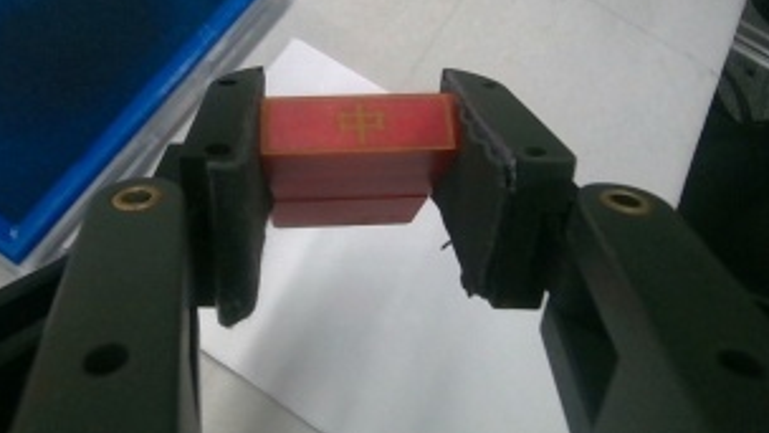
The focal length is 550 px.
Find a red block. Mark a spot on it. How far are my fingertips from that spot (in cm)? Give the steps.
Where the fingertips would meet: at (338, 143), depth ≈ 10.8 cm
Red block: at (355, 148), depth ≈ 7.9 cm
Ahead = object depth − fingertip depth = 7.9 − 10.8 = -2.9 cm
Right of the fingertips ≈ 0.1 cm
Down from the fingertips ≈ 0.2 cm
Distance = √(ahead² + right² + down²) = √((-2.9)² + 0.1² + 0.2²) = 2.9 cm
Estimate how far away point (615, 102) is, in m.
0.213
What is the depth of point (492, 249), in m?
0.074
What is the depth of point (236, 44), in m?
0.195
